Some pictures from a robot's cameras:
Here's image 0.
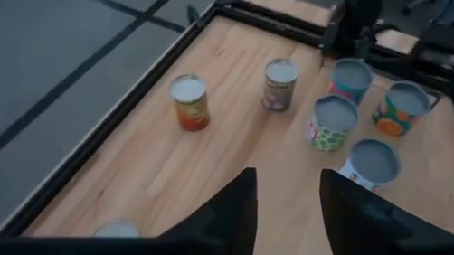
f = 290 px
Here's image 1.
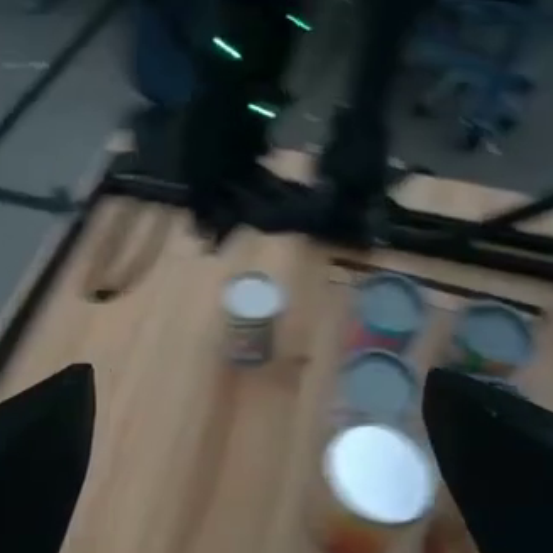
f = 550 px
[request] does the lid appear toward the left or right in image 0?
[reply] right
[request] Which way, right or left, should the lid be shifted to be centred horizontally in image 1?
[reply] left
